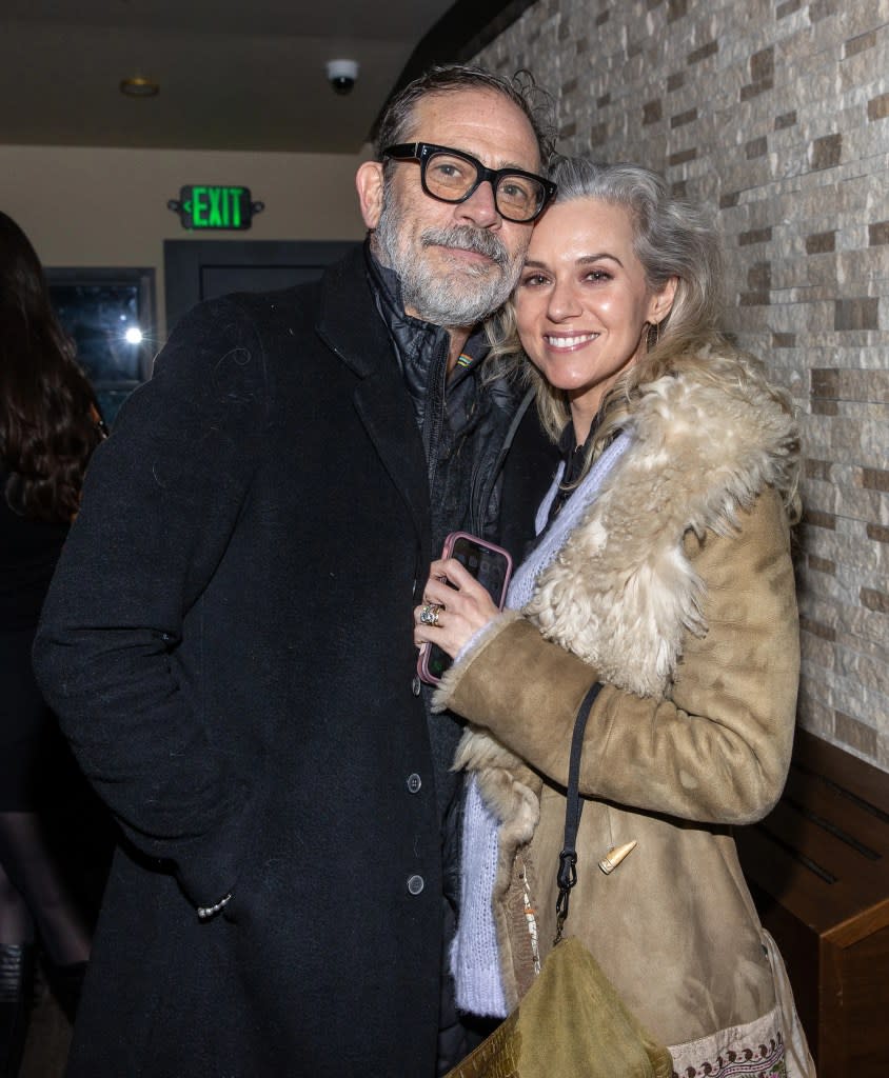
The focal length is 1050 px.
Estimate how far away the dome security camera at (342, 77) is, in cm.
457.0
